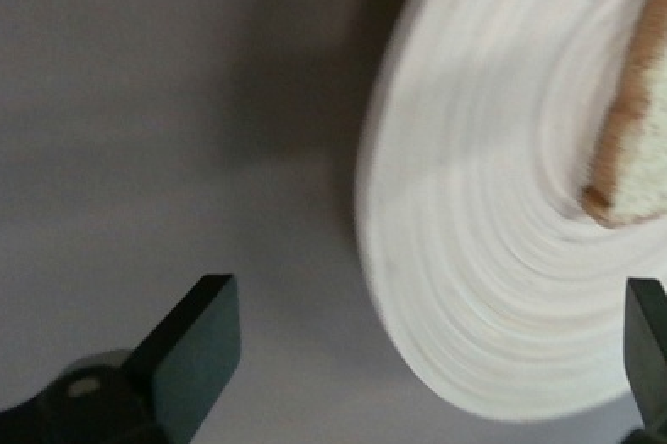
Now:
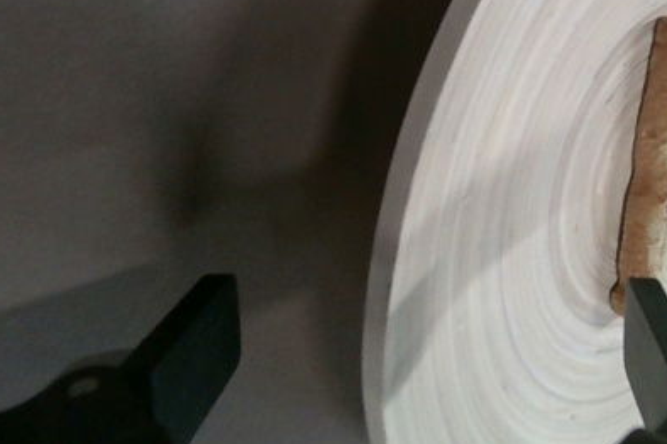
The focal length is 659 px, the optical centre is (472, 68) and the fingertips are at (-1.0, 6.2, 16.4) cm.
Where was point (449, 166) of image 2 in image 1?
[444, 40]
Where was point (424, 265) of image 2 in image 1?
[411, 121]
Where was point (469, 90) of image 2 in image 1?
out of view
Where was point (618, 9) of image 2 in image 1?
out of view
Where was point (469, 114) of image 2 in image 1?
out of view
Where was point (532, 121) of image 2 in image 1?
[527, 22]
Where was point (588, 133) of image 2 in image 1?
[579, 46]
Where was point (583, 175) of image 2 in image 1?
[569, 82]
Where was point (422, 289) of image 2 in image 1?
[407, 143]
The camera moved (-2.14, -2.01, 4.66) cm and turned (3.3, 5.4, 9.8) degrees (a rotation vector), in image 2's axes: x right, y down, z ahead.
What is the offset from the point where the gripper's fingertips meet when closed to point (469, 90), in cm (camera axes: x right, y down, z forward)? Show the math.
In image 1: out of view, so can't triangulate
Estimated depth: about 14.6 cm
Right of the camera = (x - centre x) * depth / focal length = (469 - 472) * 14.6 / 659 = -0.1 cm
Down from the camera = (y - centre y) * depth / focal length = (90 - 68) * 14.6 / 659 = 0.5 cm
From the fingertips = (right, down, depth) - fingertips = (-0.1, 0.5, 14.6) - (-1.0, 6.2, 16.4) = (0.9, -5.7, -1.8) cm
Would the fingertips close on that exact spot? no
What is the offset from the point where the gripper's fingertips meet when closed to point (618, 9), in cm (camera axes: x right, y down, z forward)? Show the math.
In image 1: out of view, so can't triangulate
Estimated depth: about 21.2 cm
Right of the camera = (x - centre x) * depth / focal length = (618 - 472) * 21.2 / 659 = 4.7 cm
Down from the camera = (y - centre y) * depth / focal length = (9 - 68) * 21.2 / 659 = -1.9 cm
From the fingertips = (right, down, depth) - fingertips = (4.7, -1.9, 21.2) - (-1.0, 6.2, 16.4) = (5.7, -8.1, 4.8) cm
Would the fingertips close on that exact spot? no
